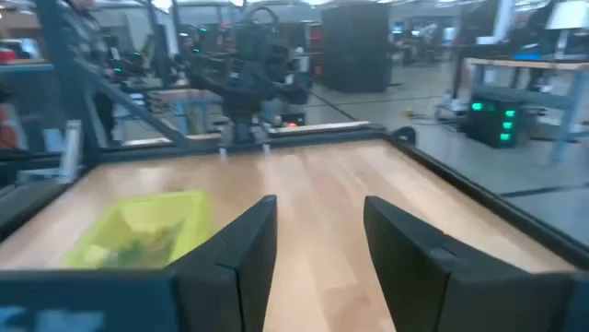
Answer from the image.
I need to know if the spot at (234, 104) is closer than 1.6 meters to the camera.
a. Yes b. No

a.

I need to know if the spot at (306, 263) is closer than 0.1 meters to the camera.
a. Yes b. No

b.

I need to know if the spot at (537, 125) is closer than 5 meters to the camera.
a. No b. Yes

b.

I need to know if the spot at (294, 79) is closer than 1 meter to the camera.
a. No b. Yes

b.

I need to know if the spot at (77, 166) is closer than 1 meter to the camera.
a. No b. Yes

b.

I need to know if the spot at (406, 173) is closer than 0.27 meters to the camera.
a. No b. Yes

a.

